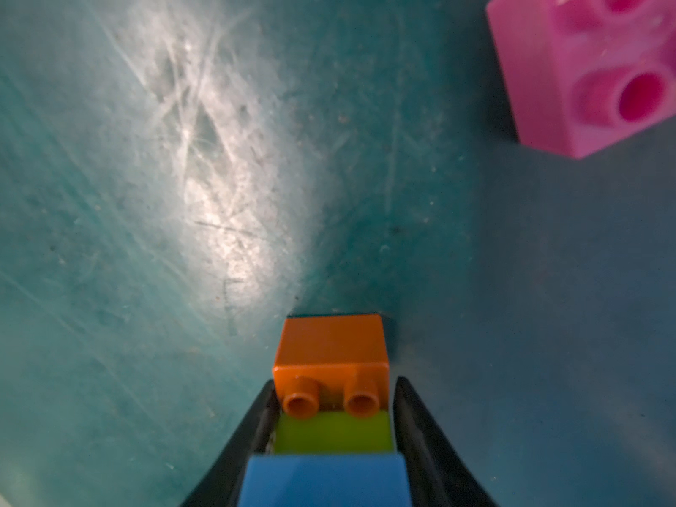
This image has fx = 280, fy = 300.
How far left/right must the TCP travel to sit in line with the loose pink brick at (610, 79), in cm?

right 4.4

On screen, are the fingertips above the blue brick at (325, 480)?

yes

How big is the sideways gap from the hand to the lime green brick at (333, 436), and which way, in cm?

left 0.3

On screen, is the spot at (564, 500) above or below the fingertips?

below

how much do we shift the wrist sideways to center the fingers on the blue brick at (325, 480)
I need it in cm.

left 0.5

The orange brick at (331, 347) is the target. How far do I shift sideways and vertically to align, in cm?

left 0.4; up 2.7

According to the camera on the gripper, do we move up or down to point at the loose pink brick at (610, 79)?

up

